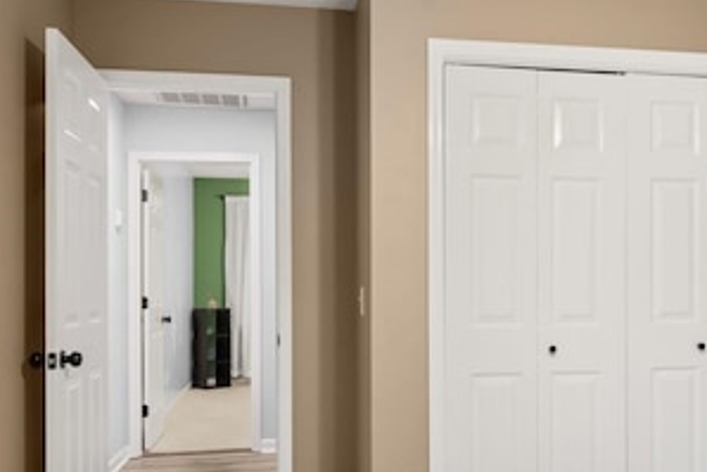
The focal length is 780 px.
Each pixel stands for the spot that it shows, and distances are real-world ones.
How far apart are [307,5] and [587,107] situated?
1.45 m

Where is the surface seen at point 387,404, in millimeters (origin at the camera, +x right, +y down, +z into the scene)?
(144, 668, 3042)

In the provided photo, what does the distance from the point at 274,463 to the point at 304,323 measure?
193 cm

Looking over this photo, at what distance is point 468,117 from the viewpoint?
3.16m

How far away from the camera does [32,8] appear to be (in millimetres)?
3174

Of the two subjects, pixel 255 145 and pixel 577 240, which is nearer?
pixel 577 240

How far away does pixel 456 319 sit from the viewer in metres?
3.11

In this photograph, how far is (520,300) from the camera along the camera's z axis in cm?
314

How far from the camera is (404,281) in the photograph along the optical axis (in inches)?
121

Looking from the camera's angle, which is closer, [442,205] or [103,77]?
[442,205]

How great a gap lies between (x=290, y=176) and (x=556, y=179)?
1283mm

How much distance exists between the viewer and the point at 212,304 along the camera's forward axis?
29.3 ft

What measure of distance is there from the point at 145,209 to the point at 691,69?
390 centimetres

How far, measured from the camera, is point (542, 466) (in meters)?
3.09

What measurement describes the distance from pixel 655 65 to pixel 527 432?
164 cm

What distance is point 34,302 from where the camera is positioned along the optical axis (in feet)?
10.3

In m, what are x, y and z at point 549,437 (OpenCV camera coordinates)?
(0.82, 0.84, 3.11)

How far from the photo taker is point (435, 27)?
315 centimetres

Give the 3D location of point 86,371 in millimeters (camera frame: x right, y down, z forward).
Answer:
(-1035, 544, 3219)

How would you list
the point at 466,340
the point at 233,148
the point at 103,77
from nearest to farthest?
the point at 466,340, the point at 103,77, the point at 233,148

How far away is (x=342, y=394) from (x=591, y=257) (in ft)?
4.52

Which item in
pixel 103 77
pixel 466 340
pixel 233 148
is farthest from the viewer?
pixel 233 148

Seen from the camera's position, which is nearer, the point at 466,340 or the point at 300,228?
the point at 466,340
